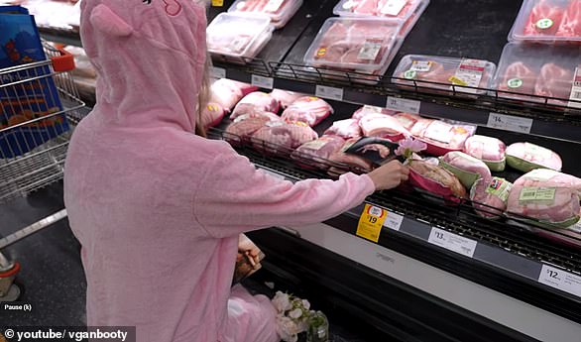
What's the as-the-crow-flies distance from the onesie ear at pixel (109, 22) to the yellow price tag at pixel (371, 222)? No need to be exact. Answer: About 3 feet.
What's the as-the-crow-flies distance from the spot at pixel (429, 194) to the spot at pixel (520, 284)? No need to be exact. Answer: About 1 foot.
What's the as-the-crow-flies distance from the white price label at pixel (452, 242) to the spot at pixel (33, 122)? No need to be exact. Answer: About 4 feet.
What's the as-the-crow-flies distance from the spot at pixel (399, 229) to the green label on packaging at pixel (537, 194)? No need to be exact. Answer: About 1 foot.
Estimate the distance between the camera and the white price label at pixel (452, 242). No need to be exact. Answer: About 4 feet.
ok so the onesie ear at pixel (109, 22) and the yellow price tag at pixel (371, 222), which one is further away from the camera in this shot Answer: The yellow price tag.
please estimate depth for the green label on packaging at pixel (537, 194)
No need to be exact. Answer: About 4 feet.
Is the separation between the spot at pixel (33, 122) and the camera under 3.5 feet? (Y/N) Answer: N.
